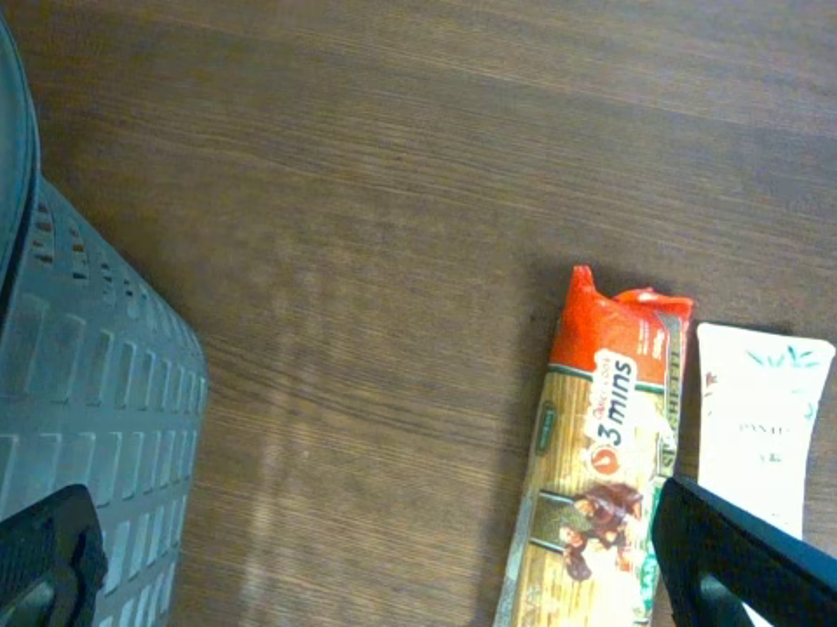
Horizontal alignment with the grey perforated plastic basket at pixel (16, 382) requires moving which way, left or right? left
How far must the end effector move forward until its tips are level with the grey perforated plastic basket at pixel (16, 382) in cm? Number only. 5
